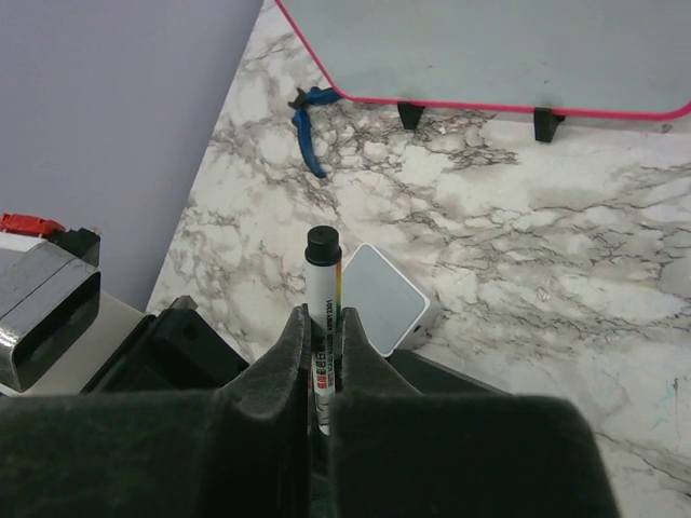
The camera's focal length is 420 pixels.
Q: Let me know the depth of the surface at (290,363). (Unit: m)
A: roughly 0.094 meters
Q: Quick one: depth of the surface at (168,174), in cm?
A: roughly 74.3 centimeters
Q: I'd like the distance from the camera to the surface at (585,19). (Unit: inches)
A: roughly 10.1 inches
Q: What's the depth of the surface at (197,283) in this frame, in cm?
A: roughly 65.4 centimeters
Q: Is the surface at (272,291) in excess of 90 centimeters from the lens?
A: no
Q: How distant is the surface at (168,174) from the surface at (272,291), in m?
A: roughly 0.360 meters
